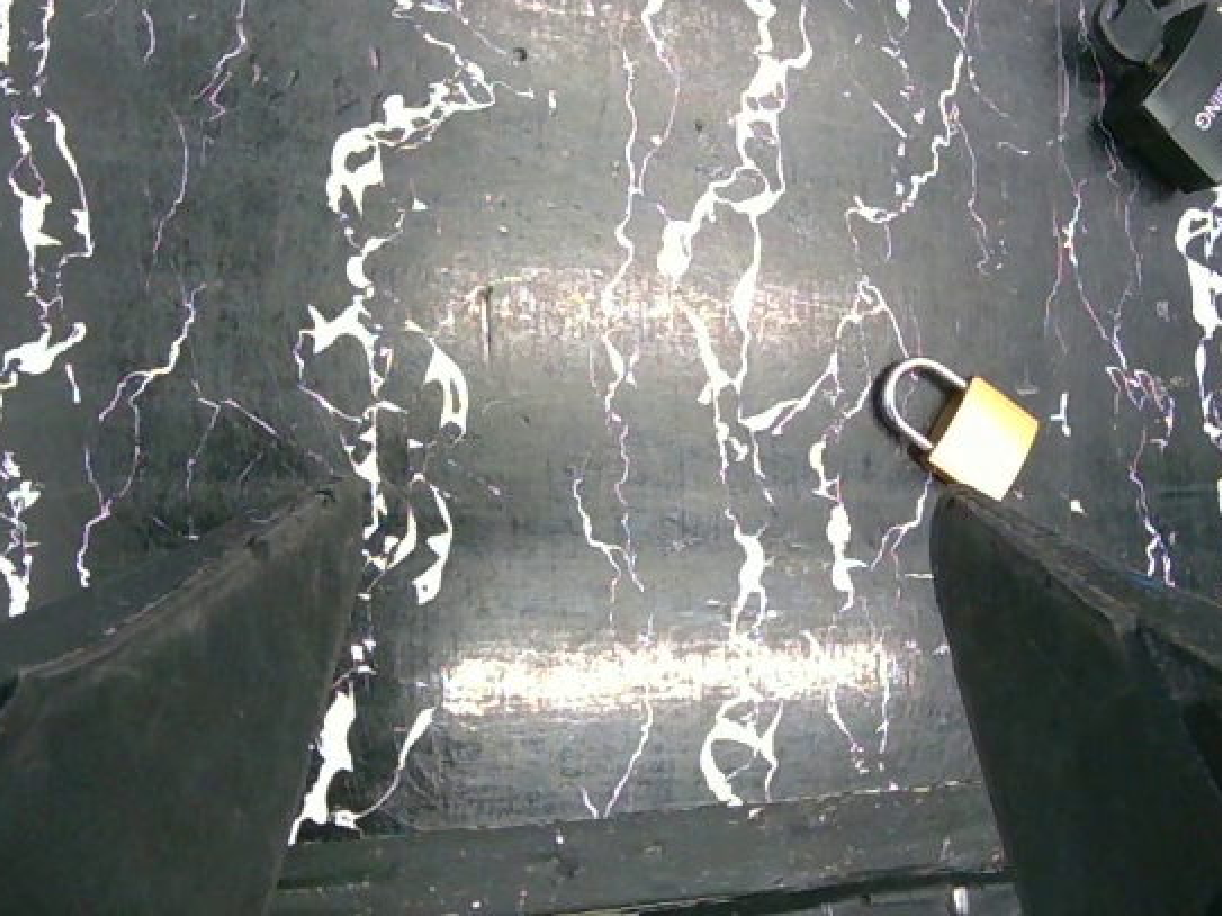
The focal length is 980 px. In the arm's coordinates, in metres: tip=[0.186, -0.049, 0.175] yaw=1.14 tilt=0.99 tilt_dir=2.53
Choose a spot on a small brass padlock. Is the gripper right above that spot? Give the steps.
Small brass padlock: pixel (975, 448)
Going straight down, the gripper lands at: (508, 486)
Error right in the picture ≈ 0.159 m
Error up in the picture ≈ 0.013 m
Picture right, in the arm's axes = (cos(yaw), sin(yaw)) = (cos(1.14), sin(1.14)) = (0.418, 0.909)
Picture up, in the arm's axes = (-sin(yaw), cos(yaw)) = (-0.909, 0.418)
Move = error right × picture right + error up × picture up = 0.159 × (0.418, 0.909) + 0.013 × (-0.909, 0.418) = (0.055, 0.150) m
New position = tip + move = (0.186, -0.049) + (0.055, 0.150) = (0.241, 0.101) m
Length of the move = √(0.055² + 0.150²) = 0.160 m
Lined up (within 0.02 m)? 0.160 ≥ 0.02, so no
